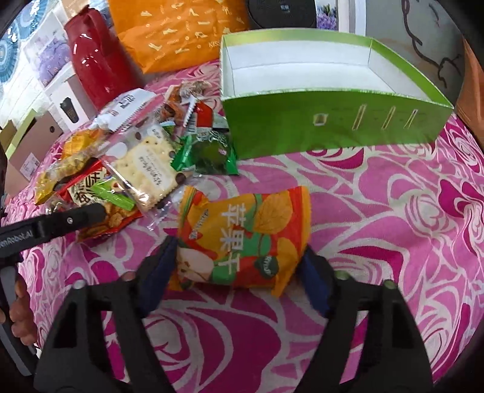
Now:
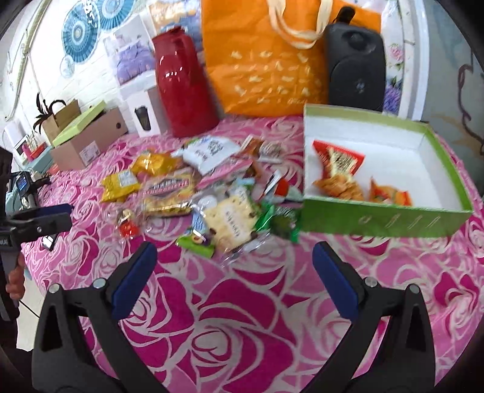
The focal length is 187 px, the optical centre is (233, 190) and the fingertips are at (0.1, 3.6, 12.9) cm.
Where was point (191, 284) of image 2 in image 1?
[122, 263]
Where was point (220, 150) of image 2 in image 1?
[132, 102]
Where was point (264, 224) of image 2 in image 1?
[185, 158]
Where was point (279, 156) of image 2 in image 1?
[203, 94]
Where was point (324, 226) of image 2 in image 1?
[269, 144]
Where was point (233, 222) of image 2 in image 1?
[151, 167]
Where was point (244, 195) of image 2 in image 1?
[159, 133]
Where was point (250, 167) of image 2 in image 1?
[167, 107]
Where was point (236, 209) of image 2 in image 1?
[152, 151]
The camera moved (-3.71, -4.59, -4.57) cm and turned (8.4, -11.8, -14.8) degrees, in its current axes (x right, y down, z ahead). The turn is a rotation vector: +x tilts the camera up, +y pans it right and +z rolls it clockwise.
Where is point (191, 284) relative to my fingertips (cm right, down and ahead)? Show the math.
In image 1: (122, 263)
Lens distortion: too large to triangulate
Depth by eye ~ 18.6 cm
Right of the camera ~ -4.7 cm
Down from the camera ~ 10.6 cm
Offset = (right, down, depth) - fingertips = (-4.7, 10.6, 18.6) - (0.1, 3.6, 12.9) = (-4.8, 7.0, 5.7) cm
If I closed now, would that point be between the fingertips? no
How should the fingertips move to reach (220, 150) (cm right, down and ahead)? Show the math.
In image 1: (132, 102)
Lens distortion: too large to triangulate
Depth by eye ~ 27.0 cm
Right of the camera = (x - centre x) * depth / focal length = (220 - 233) * 27.0 / 187 = -1.9 cm
Down from the camera = (y - centre y) * depth / focal length = (150 - 190) * 27.0 / 187 = -5.8 cm
Offset = (right, down, depth) - fingertips = (-1.9, -5.8, 27.0) - (0.1, 3.6, 12.9) = (-2.0, -9.4, 14.1) cm
If I closed now, would that point be between the fingertips? no
